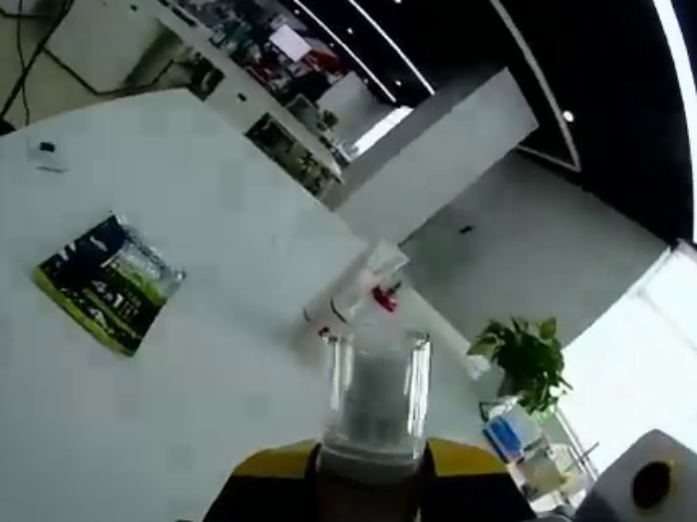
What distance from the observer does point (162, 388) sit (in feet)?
0.772

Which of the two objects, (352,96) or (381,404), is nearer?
(381,404)

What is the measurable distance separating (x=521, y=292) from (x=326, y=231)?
2.223 meters

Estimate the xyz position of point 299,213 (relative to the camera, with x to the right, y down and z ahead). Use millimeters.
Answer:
(-134, -130, 922)

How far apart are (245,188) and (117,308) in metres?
0.512

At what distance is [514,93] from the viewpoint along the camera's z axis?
98.19 inches

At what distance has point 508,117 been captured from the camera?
260.6 cm

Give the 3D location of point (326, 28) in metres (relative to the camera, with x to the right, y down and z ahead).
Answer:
(-0.424, -4.064, 4.973)

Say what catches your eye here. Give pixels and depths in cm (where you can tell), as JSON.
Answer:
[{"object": "green packet", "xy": [109, 286], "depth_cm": 25.4}, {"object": "white table", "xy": [73, 427]}]

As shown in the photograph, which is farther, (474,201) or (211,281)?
(474,201)

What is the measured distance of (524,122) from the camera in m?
2.640

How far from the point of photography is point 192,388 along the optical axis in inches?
10.25

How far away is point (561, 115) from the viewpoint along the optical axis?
2.398 metres

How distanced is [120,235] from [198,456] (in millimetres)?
238

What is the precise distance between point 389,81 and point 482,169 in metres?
3.675

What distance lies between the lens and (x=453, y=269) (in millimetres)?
3242

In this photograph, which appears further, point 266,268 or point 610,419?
point 610,419

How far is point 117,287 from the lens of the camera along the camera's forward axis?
0.861ft
